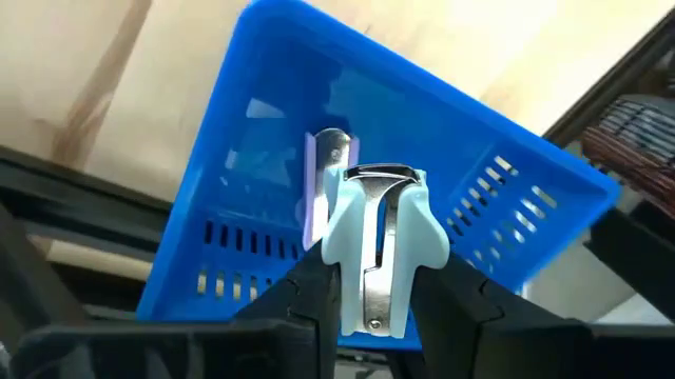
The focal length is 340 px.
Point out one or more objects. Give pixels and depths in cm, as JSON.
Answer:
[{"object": "pale-blue staple remover", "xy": [374, 232], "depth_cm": 8.6}, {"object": "blue basket", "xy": [264, 157], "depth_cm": 14.7}]

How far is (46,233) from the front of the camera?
0.128 meters

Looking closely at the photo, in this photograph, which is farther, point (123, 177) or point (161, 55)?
point (123, 177)

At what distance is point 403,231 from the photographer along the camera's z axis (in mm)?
84

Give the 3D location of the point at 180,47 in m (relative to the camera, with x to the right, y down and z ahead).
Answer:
(-0.057, -0.052, 0.121)

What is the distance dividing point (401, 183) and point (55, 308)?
10.7cm

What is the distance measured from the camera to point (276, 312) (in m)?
0.059

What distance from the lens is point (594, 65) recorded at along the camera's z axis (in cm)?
17.6

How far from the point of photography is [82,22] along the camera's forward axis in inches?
4.31

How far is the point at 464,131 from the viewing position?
0.164m

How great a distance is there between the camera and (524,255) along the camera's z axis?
6.15 inches

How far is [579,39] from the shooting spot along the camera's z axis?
164mm

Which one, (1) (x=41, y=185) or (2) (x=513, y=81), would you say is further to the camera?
(2) (x=513, y=81)

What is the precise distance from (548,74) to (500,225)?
3.21 inches

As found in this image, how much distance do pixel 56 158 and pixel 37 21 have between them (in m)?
0.051

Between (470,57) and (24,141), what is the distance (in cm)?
18.5

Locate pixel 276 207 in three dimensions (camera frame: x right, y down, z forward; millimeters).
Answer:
(-30, 7, 163)

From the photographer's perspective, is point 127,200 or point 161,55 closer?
point 161,55
